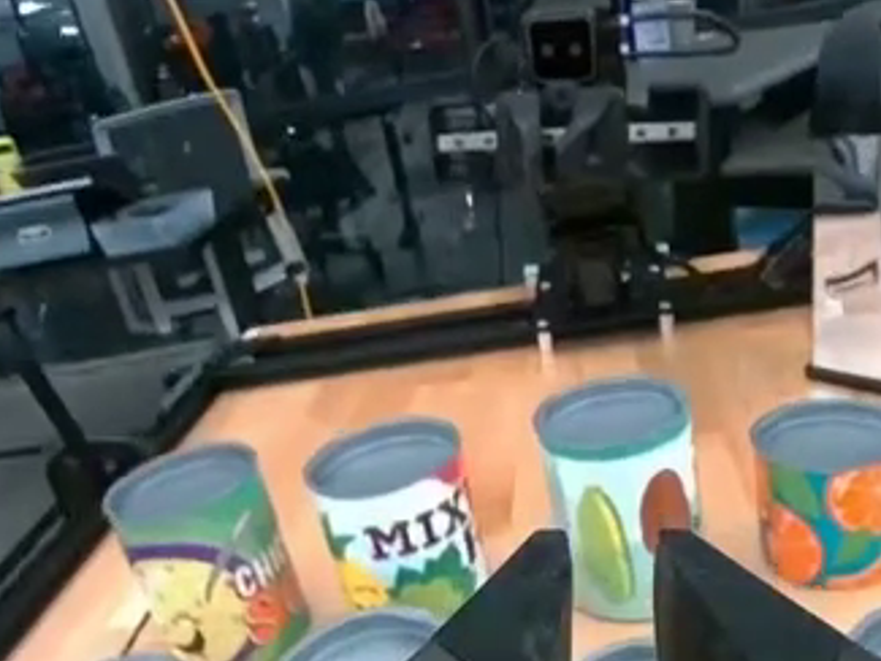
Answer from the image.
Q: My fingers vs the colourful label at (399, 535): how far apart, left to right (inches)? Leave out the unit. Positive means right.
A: -2.3
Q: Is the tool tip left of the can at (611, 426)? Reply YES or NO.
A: YES
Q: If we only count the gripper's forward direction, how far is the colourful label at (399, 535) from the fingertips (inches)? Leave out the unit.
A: 7.9
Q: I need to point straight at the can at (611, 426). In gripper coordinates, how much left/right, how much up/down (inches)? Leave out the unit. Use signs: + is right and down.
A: [0.9, 2.8]
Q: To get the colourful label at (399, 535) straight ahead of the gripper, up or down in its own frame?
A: down
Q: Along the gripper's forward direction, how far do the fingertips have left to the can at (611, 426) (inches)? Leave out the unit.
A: 9.3
